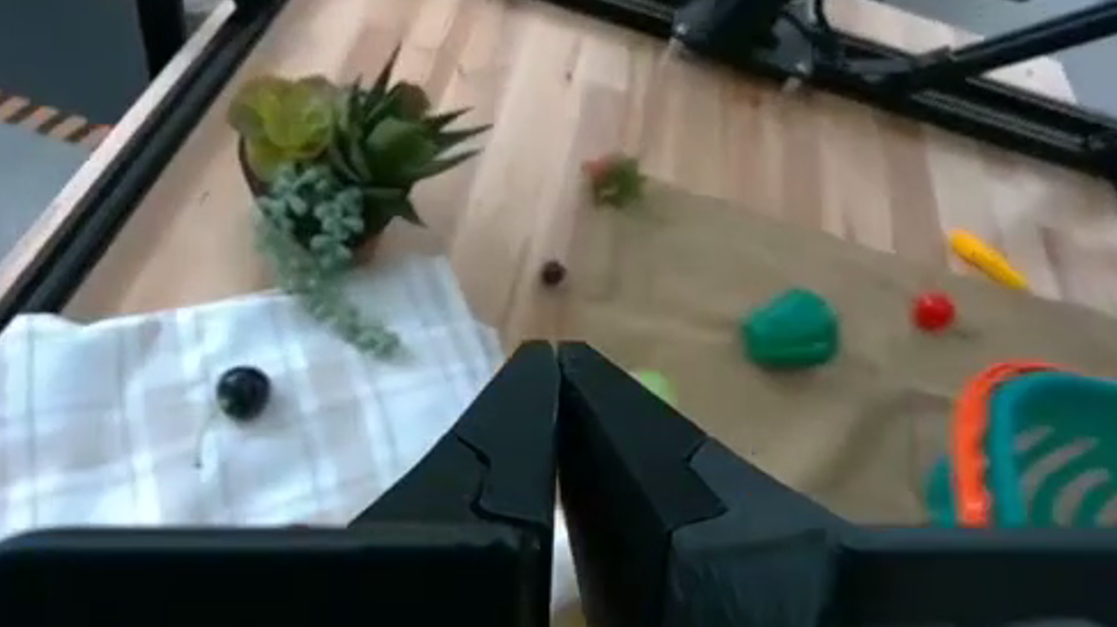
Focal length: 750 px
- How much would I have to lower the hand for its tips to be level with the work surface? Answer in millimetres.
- 277 mm
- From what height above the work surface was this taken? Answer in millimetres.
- 371 mm
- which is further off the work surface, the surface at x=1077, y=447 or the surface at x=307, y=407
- the surface at x=1077, y=447
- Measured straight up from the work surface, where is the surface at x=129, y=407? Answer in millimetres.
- 22 mm
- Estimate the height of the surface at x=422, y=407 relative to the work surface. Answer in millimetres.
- 23 mm
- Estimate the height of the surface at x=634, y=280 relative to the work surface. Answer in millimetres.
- 0 mm
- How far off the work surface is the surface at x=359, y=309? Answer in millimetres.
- 20 mm
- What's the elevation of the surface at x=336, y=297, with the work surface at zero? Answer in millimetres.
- 20 mm
